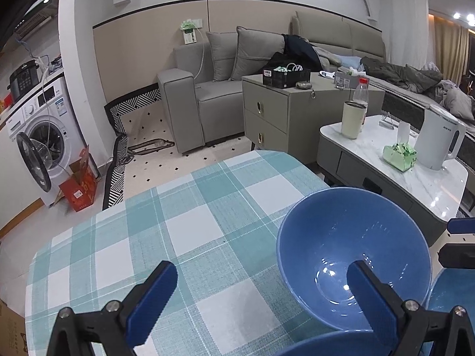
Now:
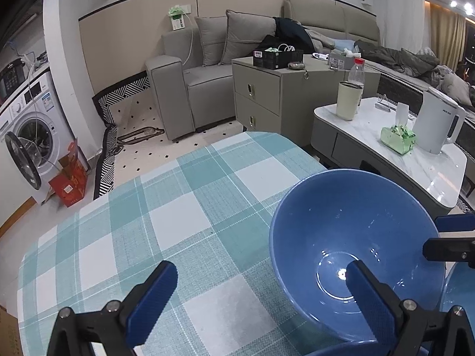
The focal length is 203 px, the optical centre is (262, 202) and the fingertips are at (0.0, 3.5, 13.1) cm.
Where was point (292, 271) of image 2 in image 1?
[297, 276]
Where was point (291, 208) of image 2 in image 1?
[295, 221]
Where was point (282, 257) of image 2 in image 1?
[288, 263]
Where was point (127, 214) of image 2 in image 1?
[145, 222]
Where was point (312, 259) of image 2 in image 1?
[314, 266]
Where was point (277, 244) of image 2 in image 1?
[283, 252]
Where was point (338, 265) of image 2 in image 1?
[337, 272]
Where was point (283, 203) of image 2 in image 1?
[288, 216]
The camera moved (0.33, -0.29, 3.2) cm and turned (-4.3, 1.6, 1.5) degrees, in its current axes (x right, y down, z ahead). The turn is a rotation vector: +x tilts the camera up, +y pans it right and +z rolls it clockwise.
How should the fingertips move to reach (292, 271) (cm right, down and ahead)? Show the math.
Same point in image 1: (297, 276)
Lens distortion: too large to triangulate
Depth ≈ 15.8 cm
Right of the camera ≈ 2.5 cm
Down from the camera ≈ 5.6 cm
From the fingertips = (right, down, depth) - fingertips = (2.5, 5.6, 15.8) - (0.0, 3.5, 13.1) = (2.5, 2.1, 2.7) cm
If I closed now, would that point be between the fingertips? no
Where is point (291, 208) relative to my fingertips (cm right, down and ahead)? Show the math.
Same point in image 1: (295, 221)
Lens distortion: small
Corrected for the turn = (295, 221) rotated by (4.3, -1.6, -1.5) degrees = (289, 205)
Parallax in y = 205 - 208 = -3 px, too small to triangulate
Depth ≈ 17.9 cm
Right of the camera = (x - centre x) * depth / focal length = (291 - 262) * 17.9 / 203 = 2.6 cm
Down from the camera = (y - centre y) * depth / focal length = (208 - 202) * 17.9 / 203 = 0.5 cm
From the fingertips = (right, down, depth) - fingertips = (2.6, 0.5, 17.9) - (0.0, 3.5, 13.1) = (2.6, -3.0, 4.8) cm
If I closed now, would that point be between the fingertips? no
